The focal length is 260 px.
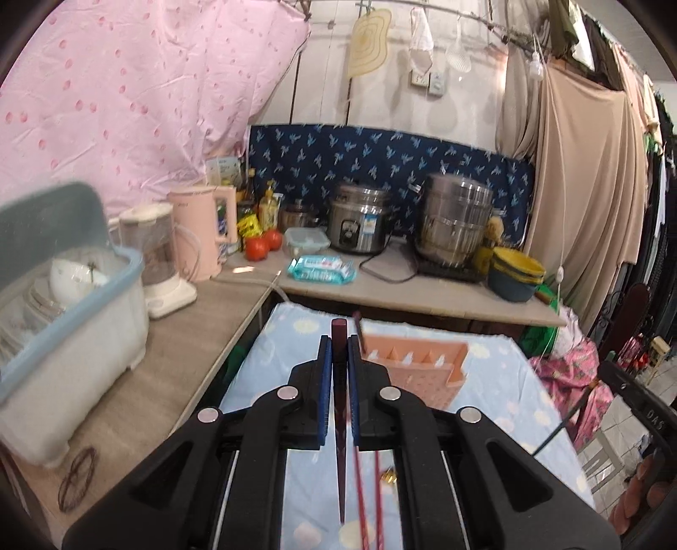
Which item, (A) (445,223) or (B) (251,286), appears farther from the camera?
(A) (445,223)

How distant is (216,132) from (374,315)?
36.80 inches

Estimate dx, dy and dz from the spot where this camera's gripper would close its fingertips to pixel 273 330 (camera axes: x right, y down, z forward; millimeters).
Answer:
(-150, 92, 441)

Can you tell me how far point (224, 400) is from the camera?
0.379 m

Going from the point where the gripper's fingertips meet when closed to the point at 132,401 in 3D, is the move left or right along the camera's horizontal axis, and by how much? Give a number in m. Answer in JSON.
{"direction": "left", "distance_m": 0.322}

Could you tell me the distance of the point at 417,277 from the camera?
0.905m

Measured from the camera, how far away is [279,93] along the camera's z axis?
3.603 feet

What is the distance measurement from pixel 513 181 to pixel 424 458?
53.85 inches

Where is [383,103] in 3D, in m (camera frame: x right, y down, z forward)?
(0.221, -0.856, 1.087)

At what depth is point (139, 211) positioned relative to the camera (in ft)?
1.381

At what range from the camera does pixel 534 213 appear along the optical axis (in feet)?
3.230

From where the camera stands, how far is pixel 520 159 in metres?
1.012

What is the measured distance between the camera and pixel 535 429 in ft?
1.140

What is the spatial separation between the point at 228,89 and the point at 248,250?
678mm

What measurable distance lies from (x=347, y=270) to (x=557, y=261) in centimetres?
115.0

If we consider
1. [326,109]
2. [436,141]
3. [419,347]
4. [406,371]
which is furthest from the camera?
[326,109]

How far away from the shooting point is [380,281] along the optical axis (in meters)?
0.835

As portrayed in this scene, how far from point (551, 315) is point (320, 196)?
116.9 centimetres

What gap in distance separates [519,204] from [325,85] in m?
1.140

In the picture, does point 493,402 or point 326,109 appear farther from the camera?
point 326,109

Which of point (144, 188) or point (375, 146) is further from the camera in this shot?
point (375, 146)

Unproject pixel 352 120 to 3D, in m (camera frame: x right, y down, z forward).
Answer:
(0.064, -0.770, 1.141)

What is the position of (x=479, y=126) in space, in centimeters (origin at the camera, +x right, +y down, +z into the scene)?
(74.3, -78.9, 107.3)

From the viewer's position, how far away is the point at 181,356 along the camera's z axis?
1.280 feet

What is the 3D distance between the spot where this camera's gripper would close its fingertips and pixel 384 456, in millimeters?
320

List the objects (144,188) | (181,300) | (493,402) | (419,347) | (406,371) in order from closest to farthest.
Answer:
(406,371)
(419,347)
(493,402)
(181,300)
(144,188)

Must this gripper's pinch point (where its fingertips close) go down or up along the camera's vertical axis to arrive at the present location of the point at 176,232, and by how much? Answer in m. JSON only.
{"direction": "up", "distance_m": 0.141}
